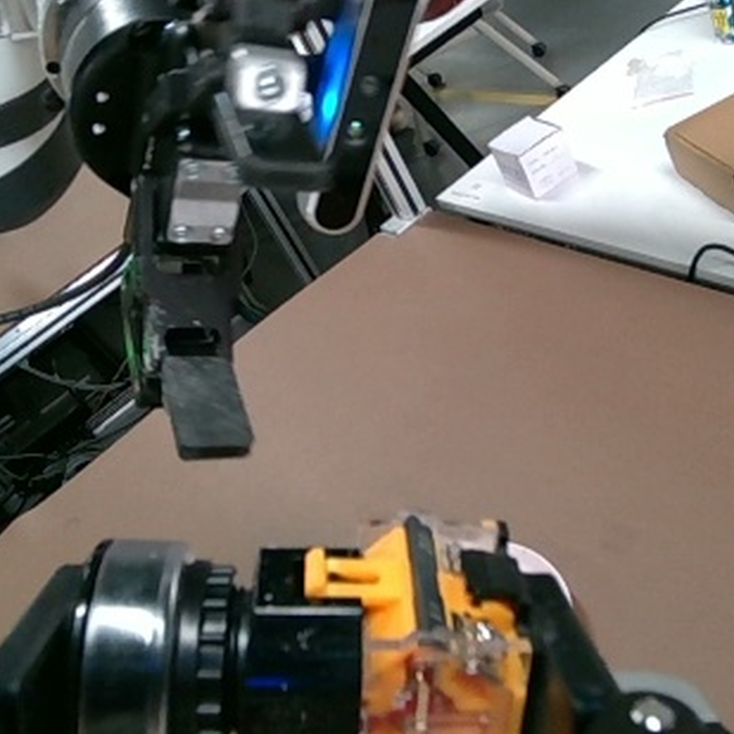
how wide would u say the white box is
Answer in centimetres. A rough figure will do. 9 cm
